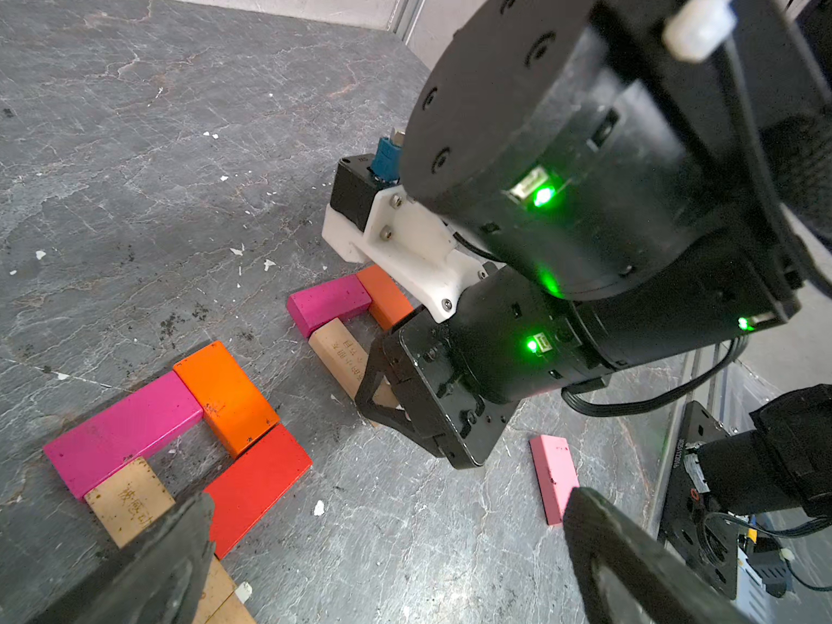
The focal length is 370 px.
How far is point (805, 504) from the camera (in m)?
0.291
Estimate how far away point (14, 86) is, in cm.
26.5
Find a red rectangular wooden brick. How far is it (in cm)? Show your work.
Location: (259, 486)
Edges: (227, 469), (269, 509)
Span in the image = √((269 − 227)² + (509 − 469)²) = 58 px
Actual span ≈ 2.9 cm
Distance = focal length × actual span ÷ span in the image = 370 × 2.9 ÷ 58 = 18.5 cm
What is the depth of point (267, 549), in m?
0.188
